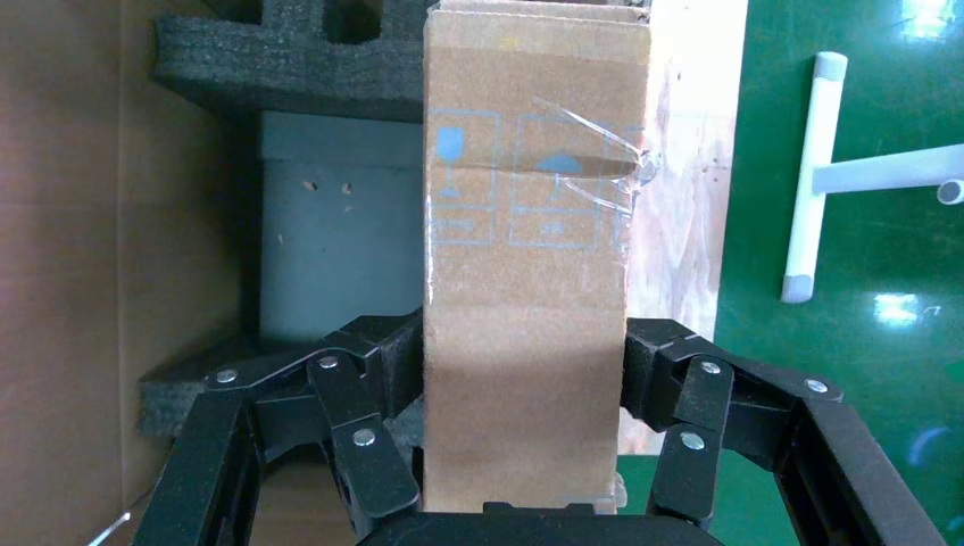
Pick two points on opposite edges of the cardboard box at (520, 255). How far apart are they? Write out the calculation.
True size: about 4.8 cm
Edges: (426, 255), (625, 255)
Apparent size = 625 - 426 = 199 px
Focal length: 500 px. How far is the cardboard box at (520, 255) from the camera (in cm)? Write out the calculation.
Distance from the camera = focal length * true size / apparent size = 500 * 4.8 / 199 = 12.1 cm
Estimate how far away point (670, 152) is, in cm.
44.2
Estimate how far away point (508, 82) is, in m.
0.114
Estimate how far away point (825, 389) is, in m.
0.102
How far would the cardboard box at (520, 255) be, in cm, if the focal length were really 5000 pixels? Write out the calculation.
Distance from the camera = focal length * true size / apparent size = 5000 * 4.8 / 199 = 120.6 cm
